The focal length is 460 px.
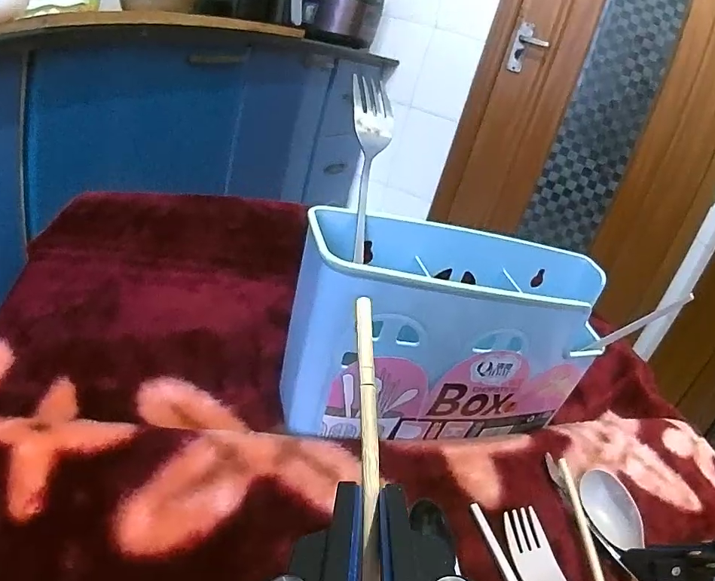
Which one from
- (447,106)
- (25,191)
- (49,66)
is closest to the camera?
(49,66)

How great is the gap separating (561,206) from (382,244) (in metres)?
1.367

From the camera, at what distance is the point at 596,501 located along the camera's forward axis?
22.6 cm

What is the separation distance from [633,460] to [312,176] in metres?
1.175

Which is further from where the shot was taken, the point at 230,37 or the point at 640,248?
the point at 640,248

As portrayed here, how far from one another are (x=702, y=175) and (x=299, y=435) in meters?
1.542

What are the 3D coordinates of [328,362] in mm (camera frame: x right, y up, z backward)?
(-14, -34, -219)

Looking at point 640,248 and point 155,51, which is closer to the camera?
point 155,51

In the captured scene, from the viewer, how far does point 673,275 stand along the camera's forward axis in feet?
4.339

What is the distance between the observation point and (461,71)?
137.2 cm

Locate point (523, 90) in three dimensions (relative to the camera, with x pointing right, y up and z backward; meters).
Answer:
(0.507, 0.656, -1.321)

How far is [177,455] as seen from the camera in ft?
0.663

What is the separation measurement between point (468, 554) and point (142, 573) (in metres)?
0.149

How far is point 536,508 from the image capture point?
0.736 feet

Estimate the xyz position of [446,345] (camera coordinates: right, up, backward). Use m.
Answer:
(0.043, -0.026, -0.220)

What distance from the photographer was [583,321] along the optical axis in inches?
9.19

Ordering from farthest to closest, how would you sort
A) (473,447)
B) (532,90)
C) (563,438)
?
(532,90) > (563,438) > (473,447)

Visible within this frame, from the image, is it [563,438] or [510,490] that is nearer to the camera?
[510,490]

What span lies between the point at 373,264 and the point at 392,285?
0.211ft

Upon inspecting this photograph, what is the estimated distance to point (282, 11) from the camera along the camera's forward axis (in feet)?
3.305

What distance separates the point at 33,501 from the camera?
0.157 m

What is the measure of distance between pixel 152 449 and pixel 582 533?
0.767 ft

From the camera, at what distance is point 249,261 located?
38.6 centimetres
